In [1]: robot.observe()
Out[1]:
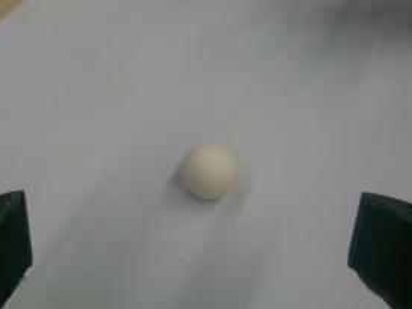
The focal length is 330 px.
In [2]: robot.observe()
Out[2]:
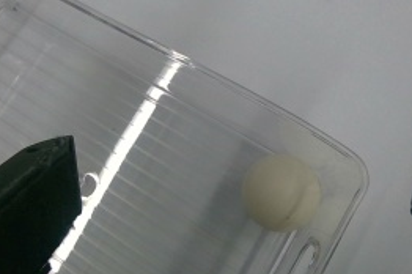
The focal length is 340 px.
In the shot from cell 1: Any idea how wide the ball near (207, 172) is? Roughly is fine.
approximately 41 millimetres
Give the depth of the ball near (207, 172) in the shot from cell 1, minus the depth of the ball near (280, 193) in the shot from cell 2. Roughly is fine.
51 millimetres
